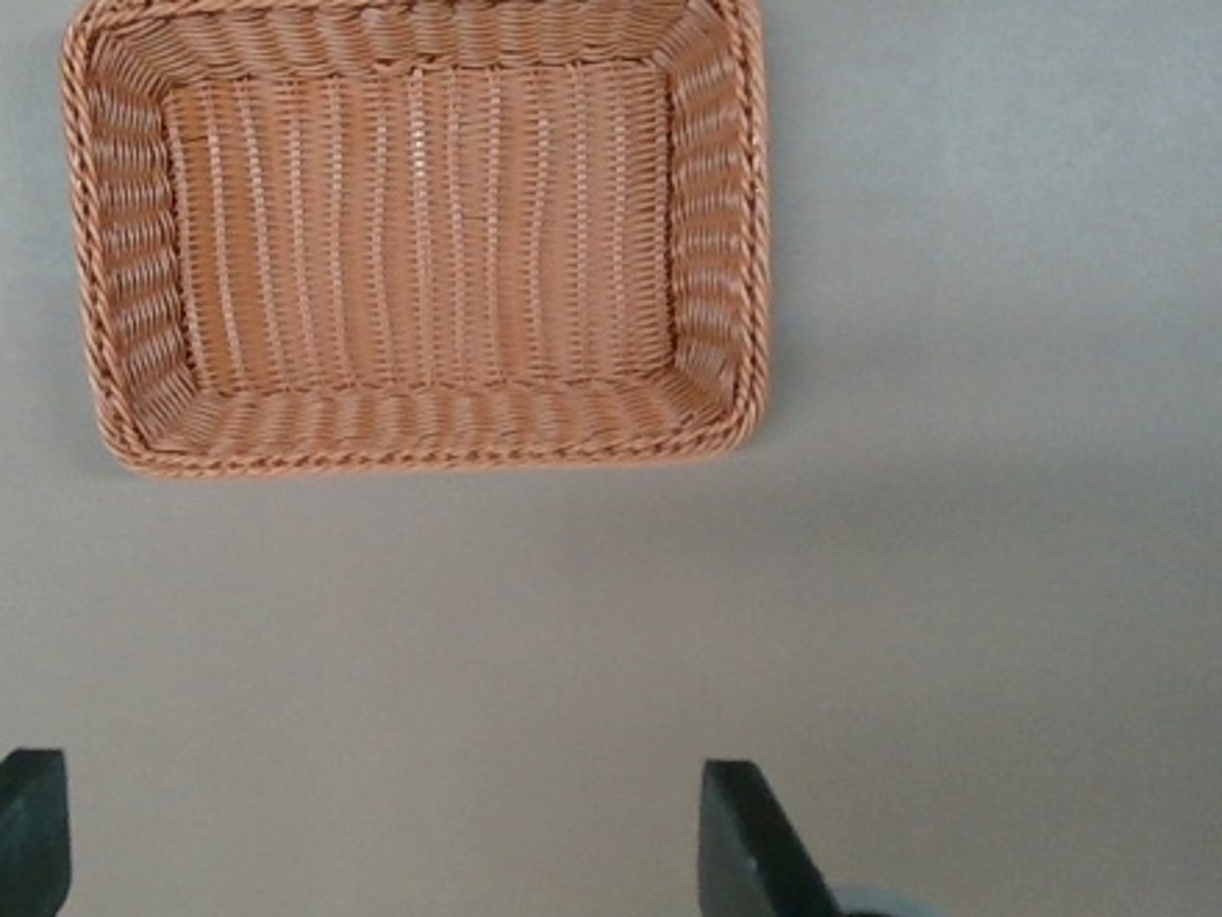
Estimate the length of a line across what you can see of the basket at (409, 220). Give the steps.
True size ≈ 34.3 cm
Edge pixels: (77, 233), (766, 207)
Size in the image = √((766 - 77)² + (233 - 207)²) = 689 px
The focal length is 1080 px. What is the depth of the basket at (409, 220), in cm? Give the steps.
Distance from the camera = focal length · true size / size in the image = 1080 · 34.3 / 689 = 53.8 cm
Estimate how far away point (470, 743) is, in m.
0.647
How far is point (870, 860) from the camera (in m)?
0.656
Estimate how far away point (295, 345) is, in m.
0.604
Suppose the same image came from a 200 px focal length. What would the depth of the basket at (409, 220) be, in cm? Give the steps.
Distance from the camera = focal length · true size / size in the image = 200 · 34.3 / 689 = 10.0 cm
